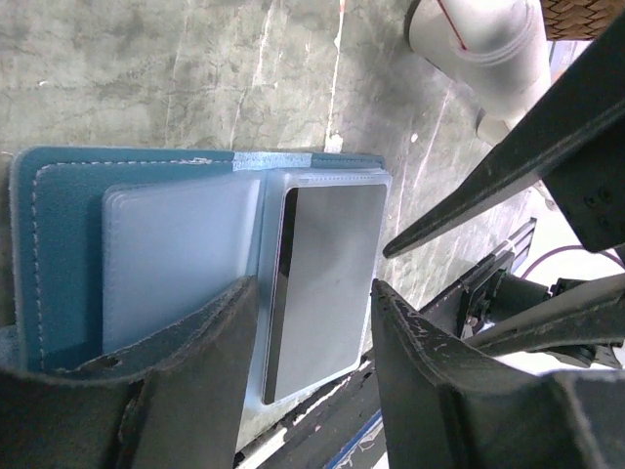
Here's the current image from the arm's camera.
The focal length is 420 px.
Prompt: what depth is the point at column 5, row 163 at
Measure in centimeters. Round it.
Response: The depth is 9 centimeters.

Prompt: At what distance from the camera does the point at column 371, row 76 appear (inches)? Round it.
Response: The point at column 371, row 76 sits about 7 inches away.

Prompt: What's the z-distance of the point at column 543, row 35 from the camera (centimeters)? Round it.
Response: Around 16 centimeters.

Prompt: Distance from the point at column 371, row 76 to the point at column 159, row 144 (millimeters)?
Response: About 108 millimeters, straight-line.

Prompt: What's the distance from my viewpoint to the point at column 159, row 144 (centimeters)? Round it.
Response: Around 11 centimeters.

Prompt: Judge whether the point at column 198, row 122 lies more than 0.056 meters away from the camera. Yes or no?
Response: yes

